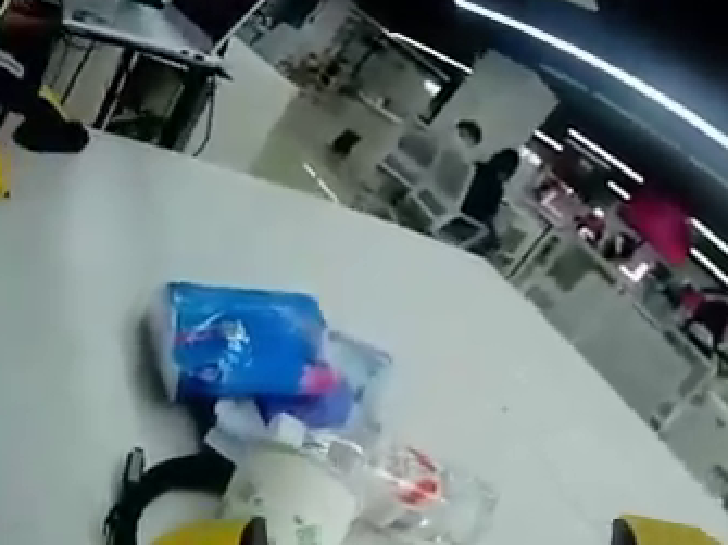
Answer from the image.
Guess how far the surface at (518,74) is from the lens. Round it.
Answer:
507 centimetres.
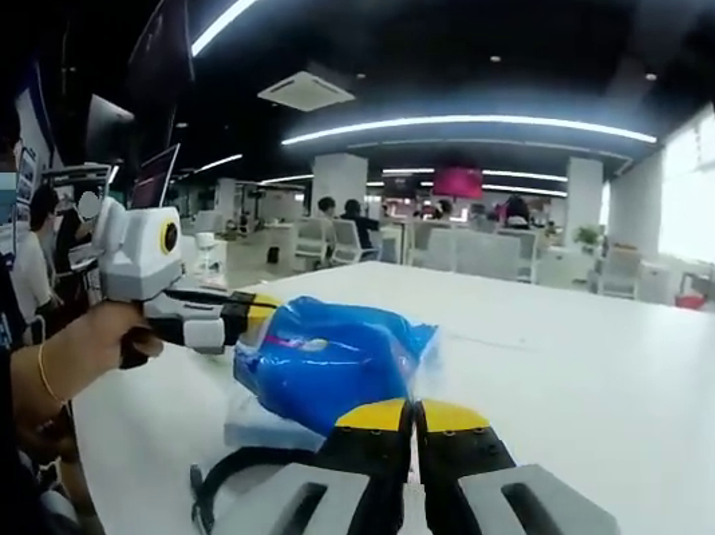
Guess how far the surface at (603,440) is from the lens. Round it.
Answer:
17 centimetres.
